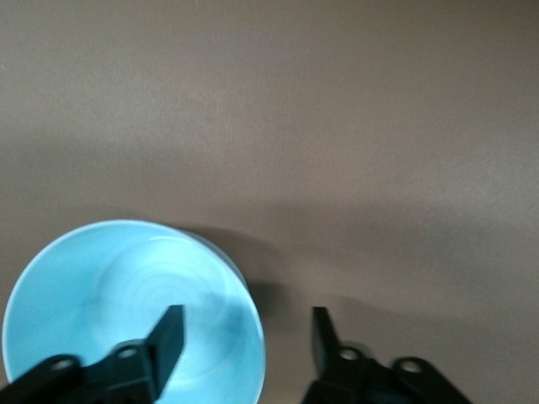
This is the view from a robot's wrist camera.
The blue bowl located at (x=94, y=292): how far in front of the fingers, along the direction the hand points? 0.014 m
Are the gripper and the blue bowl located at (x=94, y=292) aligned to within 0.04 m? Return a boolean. false
